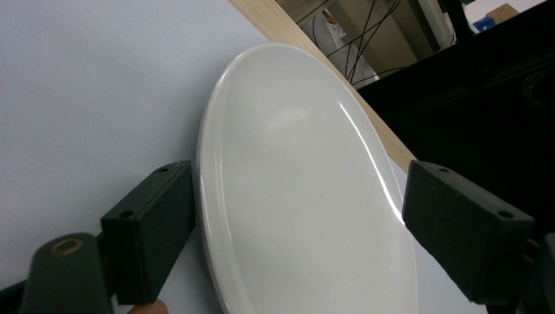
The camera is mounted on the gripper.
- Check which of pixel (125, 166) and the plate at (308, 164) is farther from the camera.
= plate at (308, 164)
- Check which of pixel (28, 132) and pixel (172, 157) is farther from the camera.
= pixel (172, 157)
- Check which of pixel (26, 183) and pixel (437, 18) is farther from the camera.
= pixel (437, 18)
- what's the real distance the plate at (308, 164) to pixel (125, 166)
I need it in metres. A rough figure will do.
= 0.11
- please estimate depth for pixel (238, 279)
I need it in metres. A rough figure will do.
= 0.08
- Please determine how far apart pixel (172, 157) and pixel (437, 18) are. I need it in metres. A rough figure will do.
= 1.47
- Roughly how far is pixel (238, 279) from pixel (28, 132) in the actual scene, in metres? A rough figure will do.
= 0.07
